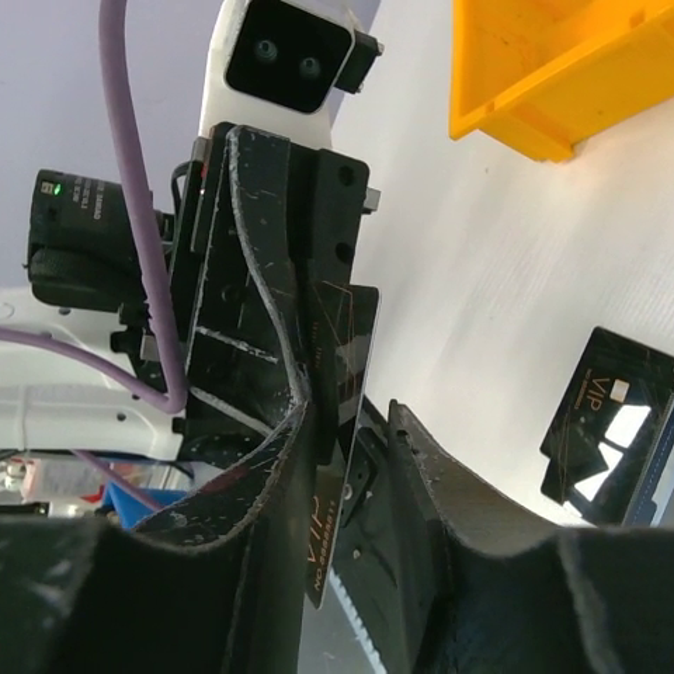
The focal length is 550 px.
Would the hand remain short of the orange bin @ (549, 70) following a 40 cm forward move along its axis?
no
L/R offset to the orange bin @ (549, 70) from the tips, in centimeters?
Approximately 10.0 cm right.
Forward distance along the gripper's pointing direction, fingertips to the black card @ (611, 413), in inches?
3.3 in in the pointing direction.
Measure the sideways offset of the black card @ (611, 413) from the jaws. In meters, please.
Approximately 0.141 m right.
